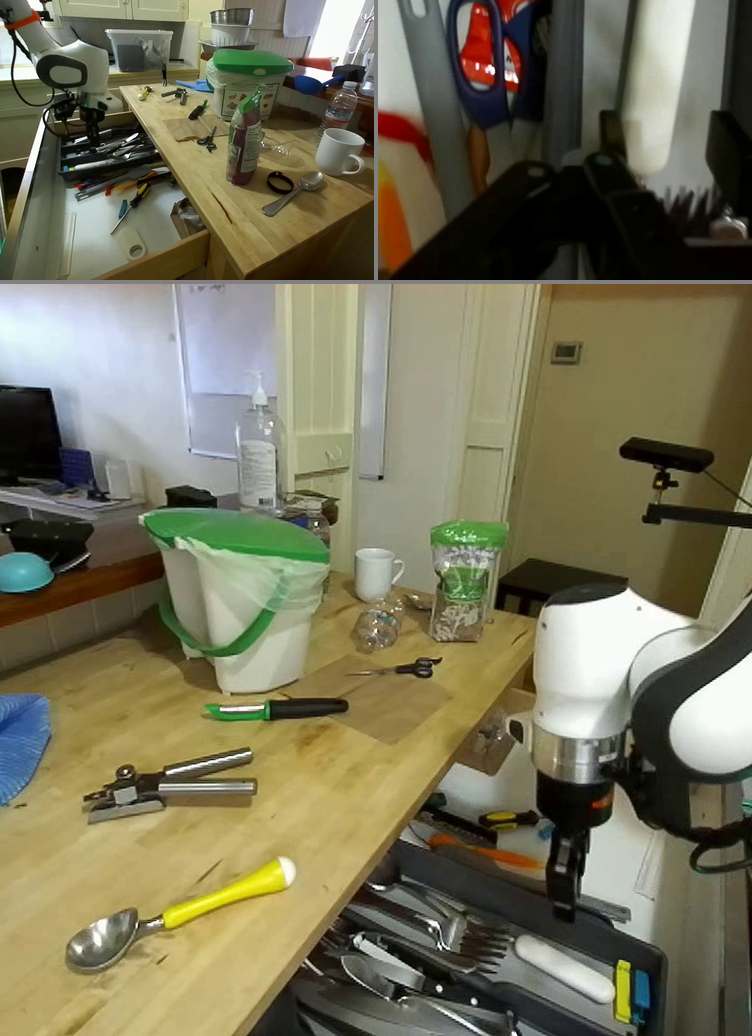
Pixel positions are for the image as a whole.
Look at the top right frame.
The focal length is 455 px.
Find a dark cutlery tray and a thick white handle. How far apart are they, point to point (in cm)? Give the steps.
Dark cutlery tray: at (562, 72), depth ~ 21.6 cm
Thick white handle: at (660, 53), depth ~ 24.0 cm
Offset in the image plane ~ 5.2 cm
Depth offset = 24.0 - 21.6 = 2.4 cm
Distance = sqrt(offset in the image plane**2 + depth offset**2) = sqrt(5.2**2 + 2.4**2) = 5.7 cm
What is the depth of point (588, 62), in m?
0.252
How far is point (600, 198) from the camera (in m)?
0.104
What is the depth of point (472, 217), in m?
0.101
